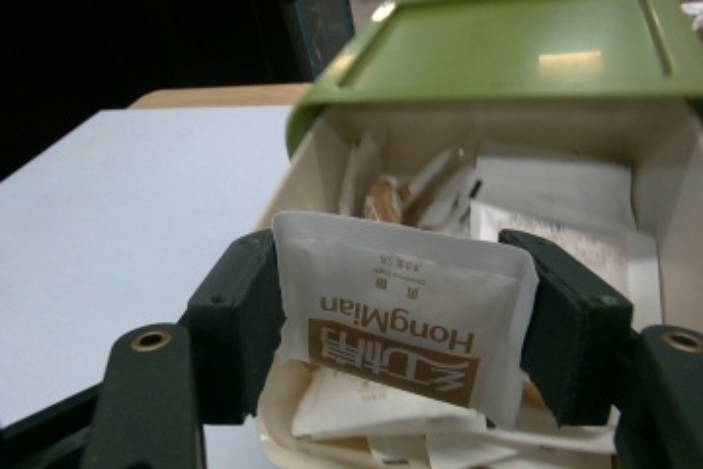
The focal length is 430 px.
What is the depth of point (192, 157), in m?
0.43
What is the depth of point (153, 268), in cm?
31.4
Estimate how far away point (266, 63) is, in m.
1.40
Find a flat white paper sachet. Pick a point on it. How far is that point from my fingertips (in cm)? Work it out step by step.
Where the fingertips would meet: pixel (387, 266), depth ≈ 11.2 cm
Flat white paper sachet: pixel (401, 317), depth ≈ 8.7 cm
Ahead = object depth − fingertip depth = 8.7 − 11.2 = -2.5 cm
Right of the fingertips ≈ 0.1 cm
Down from the fingertips ≈ 0.9 cm
Straight-line distance = √(ahead² + right² + down²) = √((-2.5)² + 0.1² + 0.9²) = 2.7 cm
